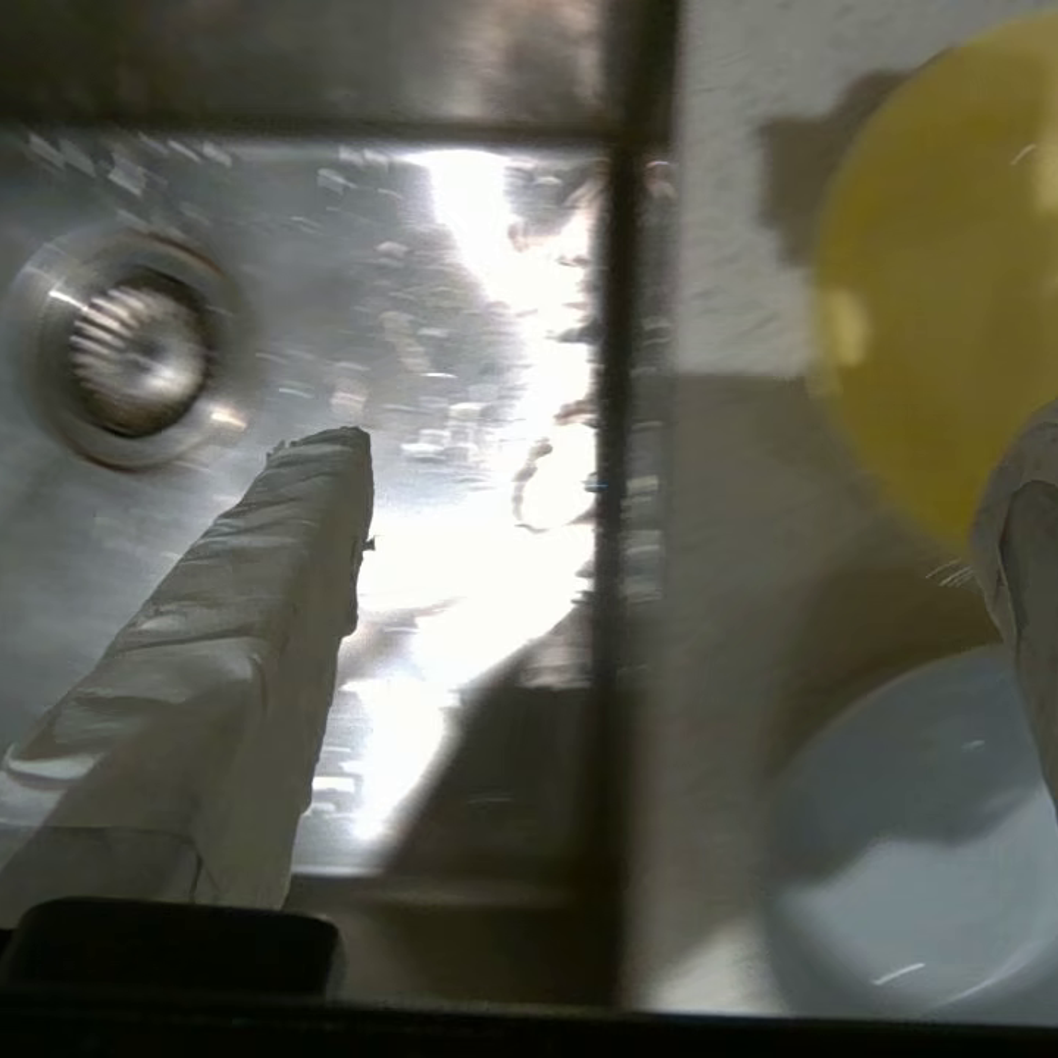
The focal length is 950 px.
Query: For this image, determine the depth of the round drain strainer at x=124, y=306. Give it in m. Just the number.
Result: 0.487
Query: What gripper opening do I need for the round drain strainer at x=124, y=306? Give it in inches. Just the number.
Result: 4.6
